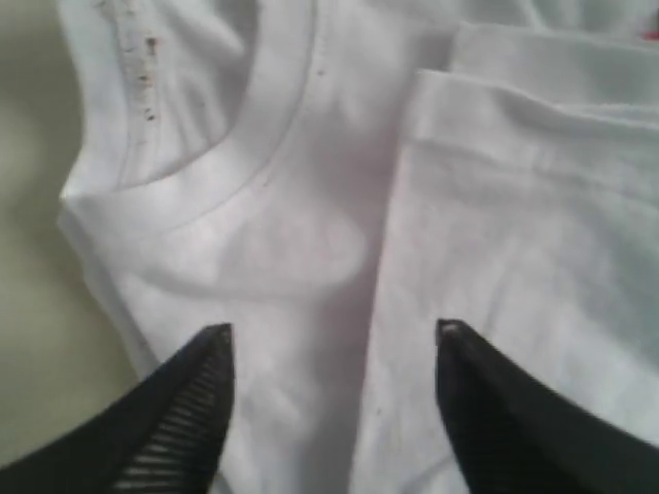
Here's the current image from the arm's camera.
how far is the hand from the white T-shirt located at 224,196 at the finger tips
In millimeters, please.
83 mm
